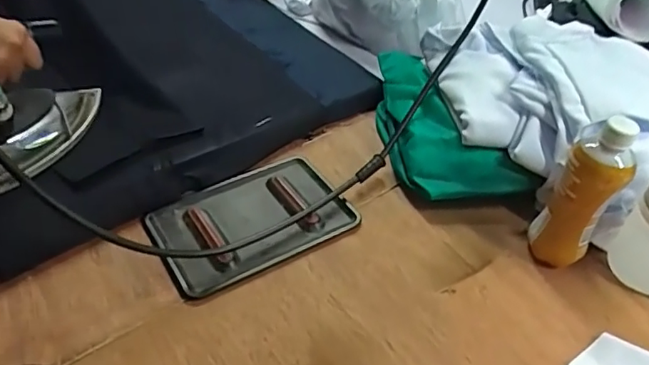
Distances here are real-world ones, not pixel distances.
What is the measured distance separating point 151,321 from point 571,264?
0.458 meters

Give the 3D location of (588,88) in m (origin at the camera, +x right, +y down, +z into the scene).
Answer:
(0.304, -0.109, 0.629)

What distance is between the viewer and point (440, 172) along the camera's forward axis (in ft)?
2.210

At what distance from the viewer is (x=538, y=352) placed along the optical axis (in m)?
0.541

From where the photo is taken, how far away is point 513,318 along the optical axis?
0.569 m

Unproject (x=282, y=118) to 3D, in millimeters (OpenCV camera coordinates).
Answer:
(-57, -86, 741)

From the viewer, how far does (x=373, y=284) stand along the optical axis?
579 mm

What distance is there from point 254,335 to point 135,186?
0.772 feet

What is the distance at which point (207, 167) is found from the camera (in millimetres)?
669

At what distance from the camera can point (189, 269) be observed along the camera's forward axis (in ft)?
1.834

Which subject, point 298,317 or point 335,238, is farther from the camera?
point 335,238

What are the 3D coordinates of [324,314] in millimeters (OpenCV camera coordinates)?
(0, 133, 548)

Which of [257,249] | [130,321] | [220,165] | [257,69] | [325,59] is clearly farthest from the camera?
[325,59]

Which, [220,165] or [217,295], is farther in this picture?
[220,165]

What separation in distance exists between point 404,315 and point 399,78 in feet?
1.235

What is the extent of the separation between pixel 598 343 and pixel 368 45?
59.5 centimetres

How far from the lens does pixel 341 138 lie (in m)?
0.767

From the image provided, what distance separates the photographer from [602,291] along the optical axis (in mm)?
607

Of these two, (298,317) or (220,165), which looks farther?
(220,165)

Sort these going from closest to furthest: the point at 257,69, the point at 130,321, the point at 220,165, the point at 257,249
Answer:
the point at 130,321 < the point at 257,249 < the point at 220,165 < the point at 257,69

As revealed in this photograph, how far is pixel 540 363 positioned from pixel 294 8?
2.555ft

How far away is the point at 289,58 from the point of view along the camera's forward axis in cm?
88.1

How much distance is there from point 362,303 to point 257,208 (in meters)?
0.171
